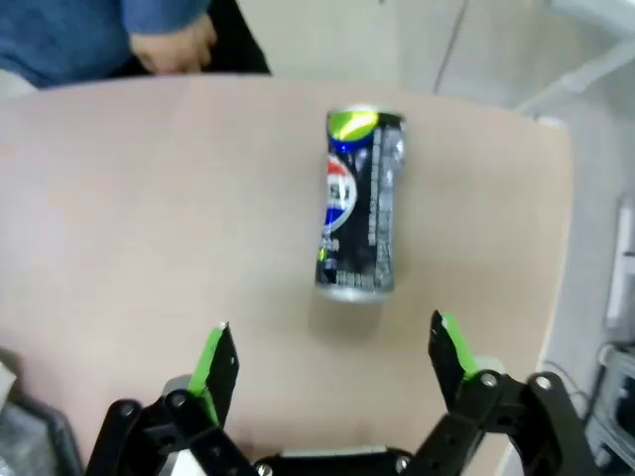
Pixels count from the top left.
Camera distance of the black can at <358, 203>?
211 mm
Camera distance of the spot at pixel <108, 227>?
275 mm
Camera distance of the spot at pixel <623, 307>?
1045 mm
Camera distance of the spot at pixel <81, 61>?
327 mm
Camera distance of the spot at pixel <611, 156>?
1022 mm
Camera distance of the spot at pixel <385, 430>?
261 mm
